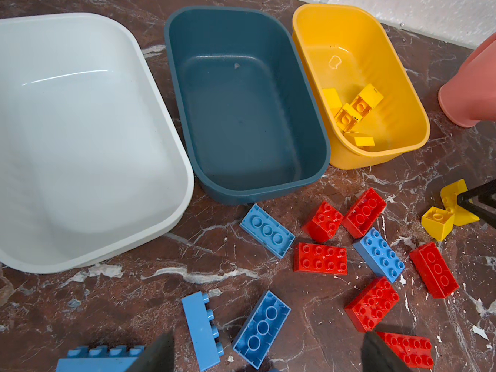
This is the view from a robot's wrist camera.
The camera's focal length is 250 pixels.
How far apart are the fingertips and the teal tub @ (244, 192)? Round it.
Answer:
17 cm.
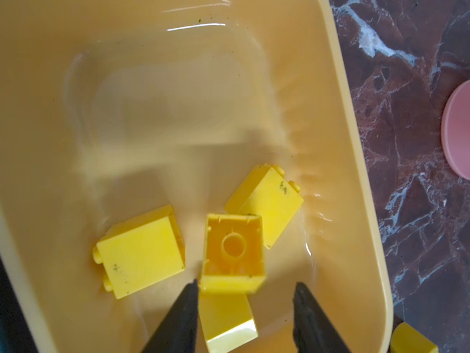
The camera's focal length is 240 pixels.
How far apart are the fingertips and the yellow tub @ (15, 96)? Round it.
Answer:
13 cm.
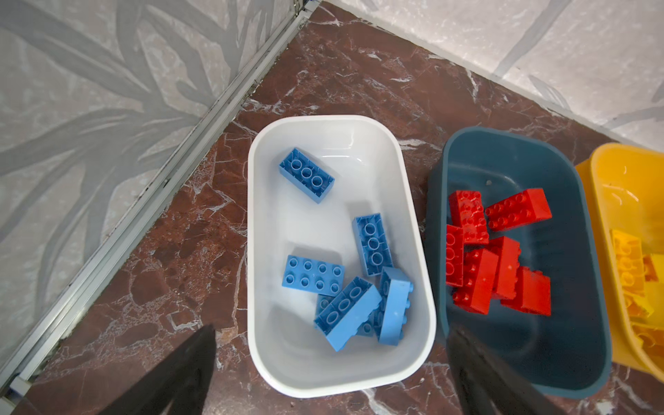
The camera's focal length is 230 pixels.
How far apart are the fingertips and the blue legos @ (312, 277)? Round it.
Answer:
16 cm.
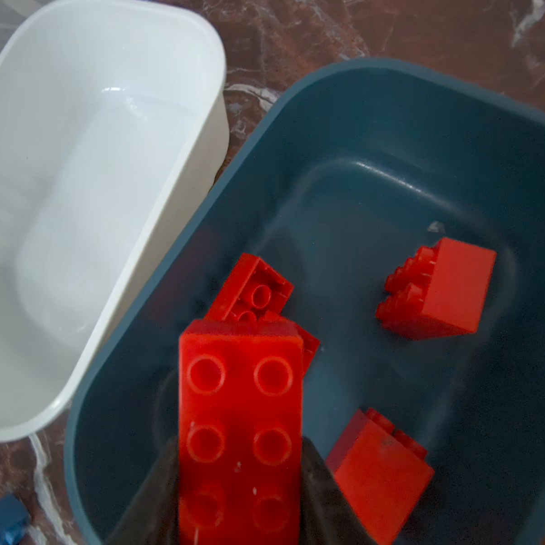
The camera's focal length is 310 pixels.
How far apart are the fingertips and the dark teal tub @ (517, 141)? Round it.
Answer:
17 cm.
